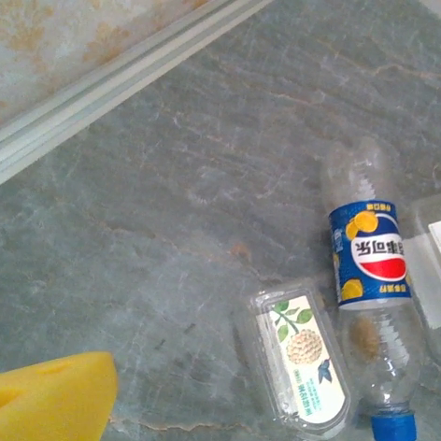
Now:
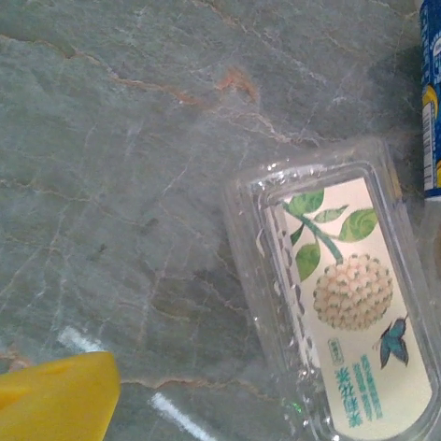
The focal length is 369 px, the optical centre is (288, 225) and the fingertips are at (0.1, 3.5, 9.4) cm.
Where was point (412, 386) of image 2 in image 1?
[334, 393]
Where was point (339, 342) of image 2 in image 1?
[299, 371]
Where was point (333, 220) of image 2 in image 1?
[293, 314]
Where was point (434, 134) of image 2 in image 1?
[338, 275]
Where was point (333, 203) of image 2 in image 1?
[293, 306]
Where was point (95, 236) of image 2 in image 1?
[159, 335]
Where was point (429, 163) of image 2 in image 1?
[338, 289]
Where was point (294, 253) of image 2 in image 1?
[277, 330]
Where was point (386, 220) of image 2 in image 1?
[316, 313]
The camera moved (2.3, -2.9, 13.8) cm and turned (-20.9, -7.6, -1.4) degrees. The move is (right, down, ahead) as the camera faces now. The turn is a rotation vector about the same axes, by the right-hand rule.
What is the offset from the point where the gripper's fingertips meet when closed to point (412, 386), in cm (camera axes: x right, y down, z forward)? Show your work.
Same point in image 1: (334, 393)
Lens distortion: small
Corrected for the turn = (334, 393) rotated by (20.9, 7.6, 1.4) degrees = (377, 252)
Parallax in y = 252 - 386 = -134 px
Pixels from centre = 252 - 225 = 27 px
Depth = (focal length · move down - pixels from centre · move ahead) / parallax = (369 · (-2.9) - 27 · 13.8) / (-134) = (-1070.1 - 372.6) / (-134) = -1442.7 / (-134) = 10.8 cm
Right of the camera = (x - centre x) · depth / focal length = (412 - 288) · 10.8 / 369 = 3.6 cm
Down from the camera = (y - centre y) · depth / focal length = (386 - 225) · 10.8 / 369 = 4.7 cm
Offset = (right, down, depth) - fingertips = (3.6, 4.7, 10.8) - (0.1, 3.5, 9.4) = (3.5, 1.2, 1.4) cm
Would closing now pinch that exact spot? no
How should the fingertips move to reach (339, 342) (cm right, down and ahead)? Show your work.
Same point in image 1: (299, 371)
Lens distortion: small
Corrected for the turn = (299, 371) rotated by (20.9, 7.6, 1.4) degrees = (345, 231)
Parallax in y = 231 - 342 = -111 px
Pixels from centre = 231 - 225 = 6 px
Depth = (focal length · move down - pixels from centre · move ahead) / parallax = (369 · (-2.9) - 6 · 13.8) / (-111) = (-1070.1 - 82.8) / (-111) = -1152.9 / (-111) = 10.4 cm
Right of the camera = (x - centre x) · depth / focal length = (339 - 288) · 10.4 / 369 = 1.4 cm
Down from the camera = (y - centre y) · depth / focal length = (342 - 225) · 10.4 / 369 = 3.3 cm
Offset = (right, down, depth) - fingertips = (1.4, 3.3, 10.4) - (0.1, 3.5, 9.4) = (1.3, -0.2, 1.0) cm
Would closing now pinch that exact spot? maybe
